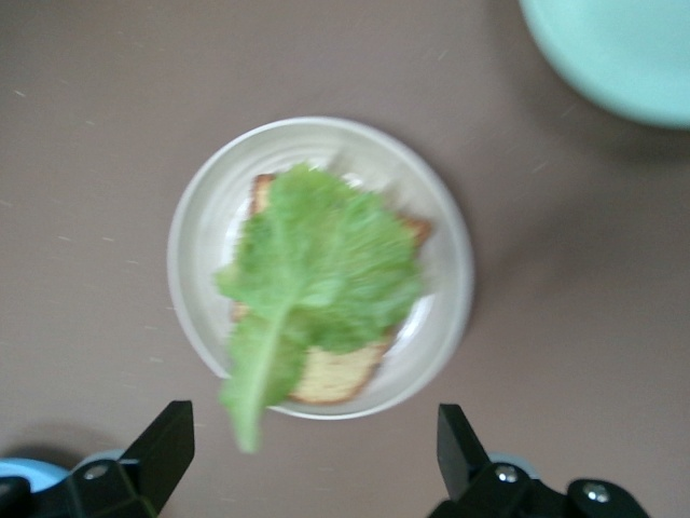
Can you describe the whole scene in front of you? I'm looking down at a round white plate on a plain greyish-brown surface, with a slice of bread on it and a green lettuce leaf lying over the bread. Part of a pale turquoise round dish shows in the top right corner. Black gripper parts with light blue pieces come into view at the bottom left and bottom right.
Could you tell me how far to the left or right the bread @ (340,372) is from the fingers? 0.007m to the right or so.
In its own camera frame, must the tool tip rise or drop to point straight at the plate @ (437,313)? The answer is up.
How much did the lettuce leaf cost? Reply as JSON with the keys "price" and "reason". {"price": null, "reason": "I can't tell what the lettuce cost from a photo."}
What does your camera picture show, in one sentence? It shows a green lettuce leaf on top of a slice of bread on a white plate, with black gripper fingers at the bottom edge of the view.
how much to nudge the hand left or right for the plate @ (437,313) Close to 0.069m to the right.
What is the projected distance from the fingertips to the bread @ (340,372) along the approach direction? Estimated 0.107m.
